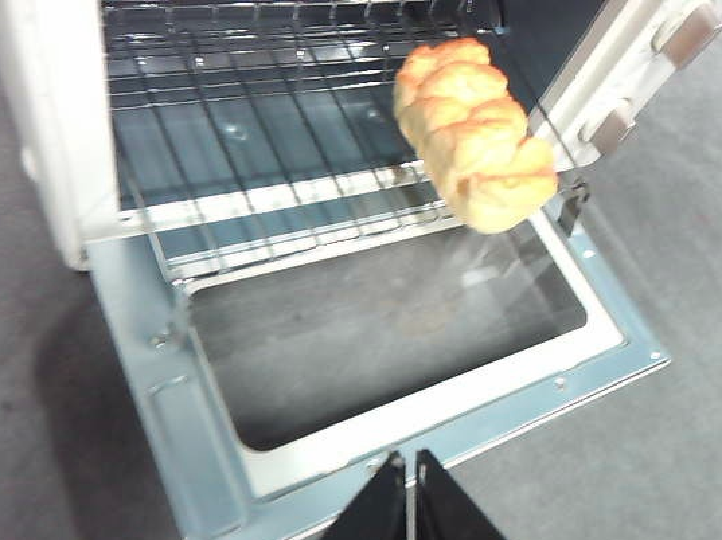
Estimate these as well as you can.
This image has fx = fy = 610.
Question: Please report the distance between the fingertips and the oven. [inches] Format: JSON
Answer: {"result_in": 9.3}

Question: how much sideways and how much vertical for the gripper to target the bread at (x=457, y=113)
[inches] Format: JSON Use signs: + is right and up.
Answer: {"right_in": 0.9, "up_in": 2.5}

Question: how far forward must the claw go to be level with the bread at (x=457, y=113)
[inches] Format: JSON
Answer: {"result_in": 8.3}

